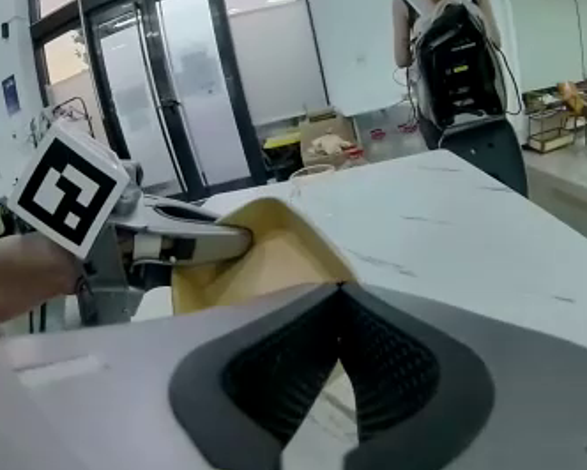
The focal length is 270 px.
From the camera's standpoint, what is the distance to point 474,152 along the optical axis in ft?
2.775

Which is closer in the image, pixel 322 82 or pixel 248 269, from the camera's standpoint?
pixel 248 269

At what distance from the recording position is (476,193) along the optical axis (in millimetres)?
403

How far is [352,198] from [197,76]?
9.127ft

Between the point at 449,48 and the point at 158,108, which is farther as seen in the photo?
the point at 158,108

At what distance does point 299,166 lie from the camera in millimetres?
2446

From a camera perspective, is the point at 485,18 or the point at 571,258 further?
the point at 485,18

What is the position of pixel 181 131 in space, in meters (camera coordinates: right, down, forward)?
(-1.295, -1.086, 2.792)

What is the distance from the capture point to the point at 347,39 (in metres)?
2.073

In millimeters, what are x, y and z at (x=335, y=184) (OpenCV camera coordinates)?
(98, -119, 628)

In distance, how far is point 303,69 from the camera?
2.429m

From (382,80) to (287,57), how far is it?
3.433ft

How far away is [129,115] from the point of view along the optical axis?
270.7 centimetres

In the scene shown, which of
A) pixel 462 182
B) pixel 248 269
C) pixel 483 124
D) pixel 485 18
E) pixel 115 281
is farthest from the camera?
pixel 483 124

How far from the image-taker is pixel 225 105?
2650mm

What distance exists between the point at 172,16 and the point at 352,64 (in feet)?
6.693

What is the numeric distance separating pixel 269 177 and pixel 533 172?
2.909 meters

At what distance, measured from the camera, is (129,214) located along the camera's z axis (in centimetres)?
20.0

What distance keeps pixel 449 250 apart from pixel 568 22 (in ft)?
15.173

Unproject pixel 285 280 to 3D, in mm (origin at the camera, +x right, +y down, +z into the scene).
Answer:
(-7, 37, 229)

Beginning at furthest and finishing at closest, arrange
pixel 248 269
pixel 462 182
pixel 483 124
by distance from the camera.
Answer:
pixel 483 124
pixel 462 182
pixel 248 269

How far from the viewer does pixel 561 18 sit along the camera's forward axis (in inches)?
64.24

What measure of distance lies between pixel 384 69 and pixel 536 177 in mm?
1936
